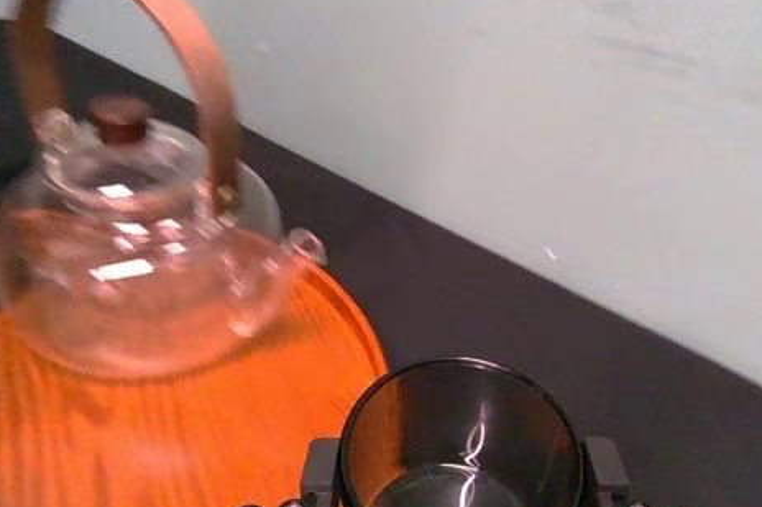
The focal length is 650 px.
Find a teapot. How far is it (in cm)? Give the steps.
Pixel: (142, 260)
Edge pixels: (18, 7), (208, 364)
Apparent span = √((208 - 18)² + (364 - 7)²) = 404 px
Real span ≈ 18.8 cm
Distance from the camera = focal length × real span / apparent span = 650 × 18.8 / 404 = 30.2 cm
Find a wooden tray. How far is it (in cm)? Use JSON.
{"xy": [71, 497], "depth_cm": 27.0}
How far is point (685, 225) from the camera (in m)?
0.383
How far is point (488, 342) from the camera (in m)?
0.388
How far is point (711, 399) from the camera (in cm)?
37.0
